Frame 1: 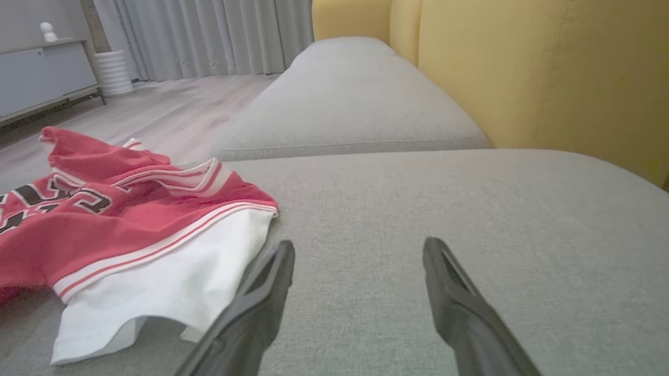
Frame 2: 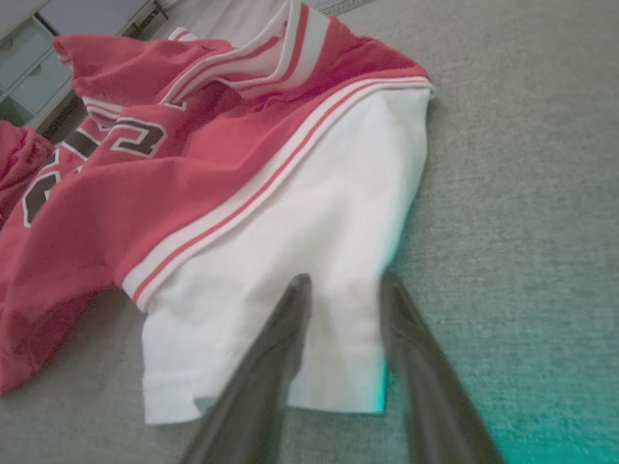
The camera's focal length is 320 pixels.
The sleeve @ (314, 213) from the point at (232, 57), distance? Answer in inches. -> 4.1
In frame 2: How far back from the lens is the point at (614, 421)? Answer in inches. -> 2.4
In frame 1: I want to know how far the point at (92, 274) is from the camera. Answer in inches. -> 8.8
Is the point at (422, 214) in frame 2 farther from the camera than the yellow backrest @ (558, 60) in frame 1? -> no
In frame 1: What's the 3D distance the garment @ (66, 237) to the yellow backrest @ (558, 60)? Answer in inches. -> 25.0
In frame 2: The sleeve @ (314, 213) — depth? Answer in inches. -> 4.8
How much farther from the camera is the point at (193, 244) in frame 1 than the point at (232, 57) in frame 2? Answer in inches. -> 3.3
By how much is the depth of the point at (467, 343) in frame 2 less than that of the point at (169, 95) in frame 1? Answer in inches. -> 114.3
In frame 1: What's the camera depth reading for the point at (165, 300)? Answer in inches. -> 7.5
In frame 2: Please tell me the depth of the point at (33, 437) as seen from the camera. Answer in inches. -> 5.9
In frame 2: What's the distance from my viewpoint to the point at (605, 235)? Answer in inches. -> 3.3
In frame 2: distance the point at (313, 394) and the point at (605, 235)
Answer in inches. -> 3.8
